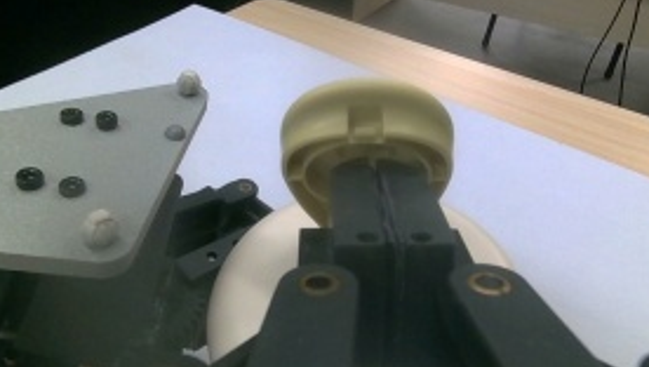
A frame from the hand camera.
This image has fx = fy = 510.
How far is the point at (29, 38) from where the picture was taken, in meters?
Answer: 0.753 m
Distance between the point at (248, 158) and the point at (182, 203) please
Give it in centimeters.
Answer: 17.6 cm
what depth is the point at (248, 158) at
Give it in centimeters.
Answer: 34.3 cm
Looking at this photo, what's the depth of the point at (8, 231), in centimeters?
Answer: 7.9 cm
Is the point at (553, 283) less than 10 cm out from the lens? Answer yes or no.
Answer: no
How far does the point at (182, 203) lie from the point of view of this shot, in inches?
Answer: 6.6 in
